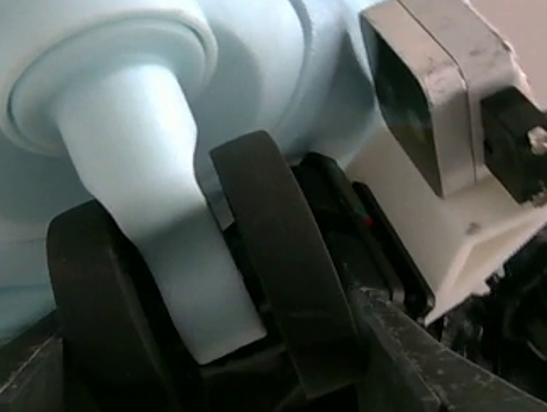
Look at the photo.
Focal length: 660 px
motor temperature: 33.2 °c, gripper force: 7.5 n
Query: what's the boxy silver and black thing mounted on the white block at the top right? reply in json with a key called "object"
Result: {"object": "a boxy silver and black device, possibly a camera"}
Query: Give me the range from the camera to the pale blue stem at (x=154, y=189). I need it in inches. Reply in plain English.
Result: 5.0 inches from the camera.
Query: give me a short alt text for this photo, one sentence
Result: close-up from a gripper's camera of two black fingers around a smooth light blue plastic part.
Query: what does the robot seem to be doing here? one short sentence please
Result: it seems to be gripping part of a pale blue plastic object between its black fingers.
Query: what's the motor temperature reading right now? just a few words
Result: 33.2 °c
Query: Check if pixel (x=266, y=272) is closer to camera than pixel (x=449, y=361). Write 1 for yes and 0 for no.
Result: 0
Query: Quick one: pixel (x=55, y=156) nearer the lens than pixel (x=337, y=170)? Write 1 for yes and 0 for no.
Result: 1
